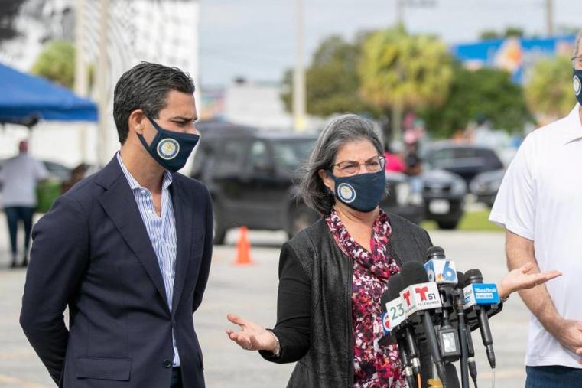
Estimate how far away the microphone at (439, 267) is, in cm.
375.2
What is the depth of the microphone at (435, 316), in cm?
365.0
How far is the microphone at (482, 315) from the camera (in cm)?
379.9
